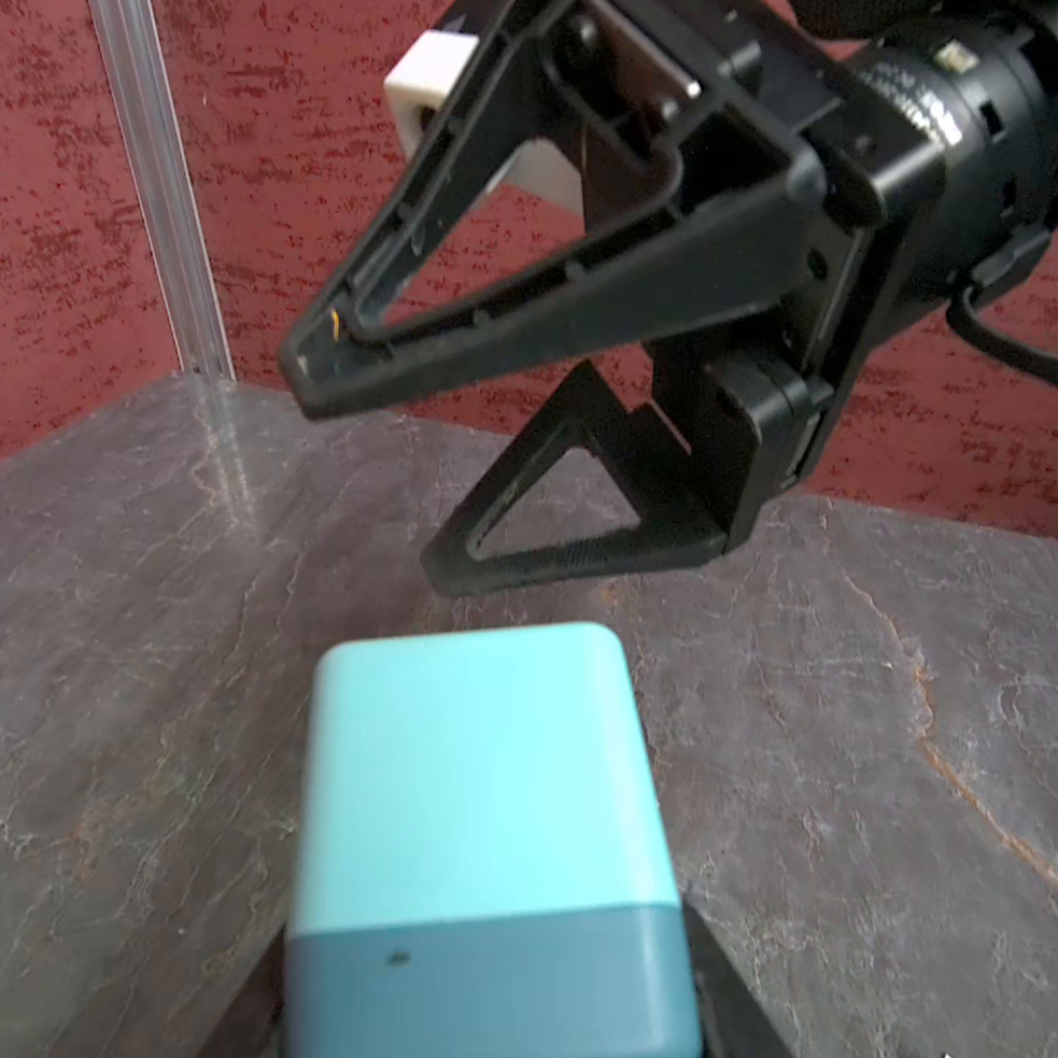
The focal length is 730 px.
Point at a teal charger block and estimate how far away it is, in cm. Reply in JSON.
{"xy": [487, 964], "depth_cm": 7.0}
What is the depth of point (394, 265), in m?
0.118
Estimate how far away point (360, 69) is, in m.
0.522
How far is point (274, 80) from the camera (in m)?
0.553
